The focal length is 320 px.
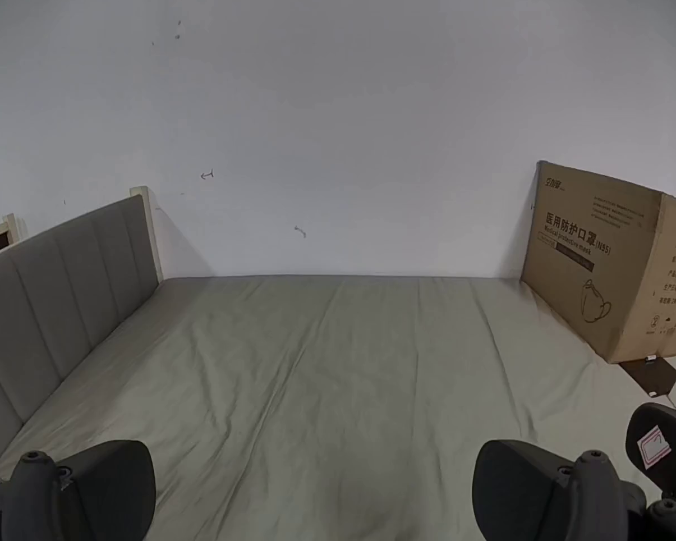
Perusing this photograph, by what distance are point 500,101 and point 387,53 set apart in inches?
17.15

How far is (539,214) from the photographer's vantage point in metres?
1.09

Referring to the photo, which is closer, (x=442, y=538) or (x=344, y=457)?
(x=442, y=538)

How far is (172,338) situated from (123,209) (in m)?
0.49

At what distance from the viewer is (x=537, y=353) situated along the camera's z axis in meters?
0.73

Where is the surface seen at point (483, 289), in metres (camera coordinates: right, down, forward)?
(0.537, 0.061, 1.104)

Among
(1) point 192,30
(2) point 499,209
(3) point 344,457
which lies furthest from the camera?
(2) point 499,209

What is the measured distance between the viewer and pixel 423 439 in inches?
19.64

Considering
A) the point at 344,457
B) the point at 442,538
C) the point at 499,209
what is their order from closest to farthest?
the point at 442,538 → the point at 344,457 → the point at 499,209

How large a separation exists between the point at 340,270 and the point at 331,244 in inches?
4.18

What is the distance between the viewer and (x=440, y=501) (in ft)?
1.25

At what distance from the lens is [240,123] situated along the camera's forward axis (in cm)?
99.7

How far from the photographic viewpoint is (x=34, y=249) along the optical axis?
0.51m

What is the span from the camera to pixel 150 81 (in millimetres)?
906

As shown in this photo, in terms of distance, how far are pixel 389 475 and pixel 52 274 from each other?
0.85 meters

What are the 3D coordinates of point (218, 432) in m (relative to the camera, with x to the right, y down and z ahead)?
(-0.212, 0.288, 0.493)

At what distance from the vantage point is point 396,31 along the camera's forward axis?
2.914 ft

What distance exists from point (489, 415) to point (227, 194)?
1044 mm

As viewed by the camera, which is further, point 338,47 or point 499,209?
point 499,209

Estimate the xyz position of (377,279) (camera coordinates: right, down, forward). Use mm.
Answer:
(145, 33, 1159)

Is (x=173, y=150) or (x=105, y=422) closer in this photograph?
(x=105, y=422)

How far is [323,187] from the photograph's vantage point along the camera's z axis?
1.09m

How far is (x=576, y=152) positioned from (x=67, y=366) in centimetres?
187.4
